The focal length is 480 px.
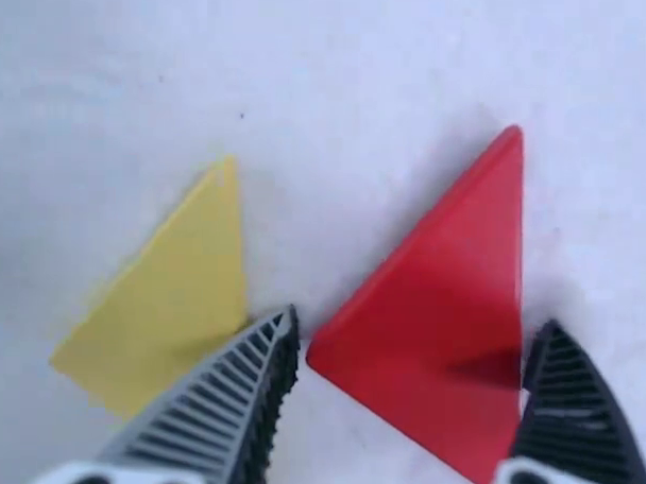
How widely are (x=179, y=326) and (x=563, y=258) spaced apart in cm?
9.5

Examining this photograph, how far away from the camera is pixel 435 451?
0.410ft

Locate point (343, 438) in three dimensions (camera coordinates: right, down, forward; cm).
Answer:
(0.6, 5.5, 13.5)

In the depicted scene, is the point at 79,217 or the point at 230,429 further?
the point at 79,217

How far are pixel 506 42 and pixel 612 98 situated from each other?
0.025m

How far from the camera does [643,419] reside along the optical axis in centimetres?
12.4

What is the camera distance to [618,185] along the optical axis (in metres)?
0.104

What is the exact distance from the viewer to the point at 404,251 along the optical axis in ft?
0.359

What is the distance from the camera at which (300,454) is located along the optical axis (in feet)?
0.455

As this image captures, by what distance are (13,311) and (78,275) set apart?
0.022 metres

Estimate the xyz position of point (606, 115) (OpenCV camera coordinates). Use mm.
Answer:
(59, -26, 99)

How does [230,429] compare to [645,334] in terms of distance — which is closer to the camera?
[230,429]

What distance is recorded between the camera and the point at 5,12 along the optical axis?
0.101m

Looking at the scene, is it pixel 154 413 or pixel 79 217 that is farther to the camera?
pixel 79 217

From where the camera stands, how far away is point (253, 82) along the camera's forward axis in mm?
102

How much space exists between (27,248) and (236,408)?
0.071 m

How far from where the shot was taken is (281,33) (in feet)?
0.323

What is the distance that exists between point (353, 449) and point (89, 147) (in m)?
0.105

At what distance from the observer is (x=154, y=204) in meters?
0.114

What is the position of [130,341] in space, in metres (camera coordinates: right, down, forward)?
(-0.051, 0.026, 0.128)

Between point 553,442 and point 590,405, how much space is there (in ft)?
0.039
